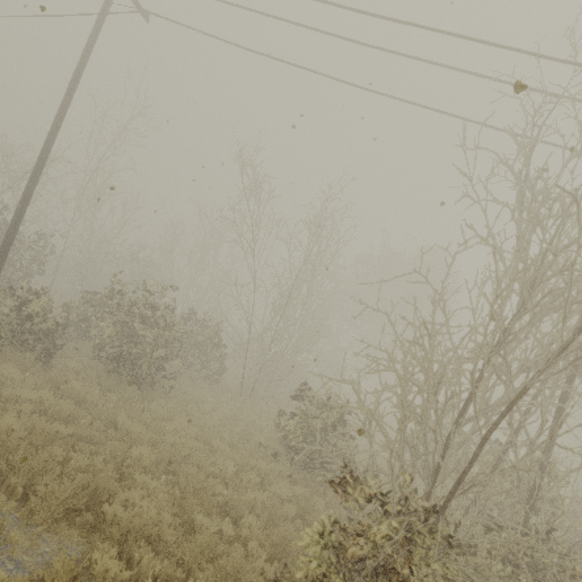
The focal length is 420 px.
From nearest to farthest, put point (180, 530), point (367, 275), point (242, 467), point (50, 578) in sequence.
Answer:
point (50, 578) → point (180, 530) → point (242, 467) → point (367, 275)

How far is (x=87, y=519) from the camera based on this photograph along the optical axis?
651 centimetres

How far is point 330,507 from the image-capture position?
35.3 feet

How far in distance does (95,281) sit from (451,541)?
89.6 feet

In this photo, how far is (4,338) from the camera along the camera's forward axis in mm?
13078

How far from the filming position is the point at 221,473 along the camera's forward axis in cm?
988

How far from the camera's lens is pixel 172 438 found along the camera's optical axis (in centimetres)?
1091

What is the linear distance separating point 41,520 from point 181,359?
13764 millimetres

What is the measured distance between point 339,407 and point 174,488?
612 cm

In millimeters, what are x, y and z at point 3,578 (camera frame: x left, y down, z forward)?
(3330, 3343, 4479)

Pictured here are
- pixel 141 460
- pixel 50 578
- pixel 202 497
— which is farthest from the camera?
pixel 141 460

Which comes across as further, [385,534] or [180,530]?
[180,530]

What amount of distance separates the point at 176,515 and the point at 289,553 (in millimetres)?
2315

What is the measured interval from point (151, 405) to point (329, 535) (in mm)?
8469

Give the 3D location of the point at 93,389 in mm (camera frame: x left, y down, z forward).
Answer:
(5862, 2981, 12040)

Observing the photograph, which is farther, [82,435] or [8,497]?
[82,435]

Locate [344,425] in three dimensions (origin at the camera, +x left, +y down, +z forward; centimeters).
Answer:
(-155, 398, 1208)

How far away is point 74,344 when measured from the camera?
650 inches

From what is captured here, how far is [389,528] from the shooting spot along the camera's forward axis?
5.67m

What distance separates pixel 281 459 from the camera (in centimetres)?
1245

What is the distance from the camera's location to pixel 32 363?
11928mm

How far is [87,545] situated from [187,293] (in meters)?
24.8

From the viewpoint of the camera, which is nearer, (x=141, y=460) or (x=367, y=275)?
(x=141, y=460)
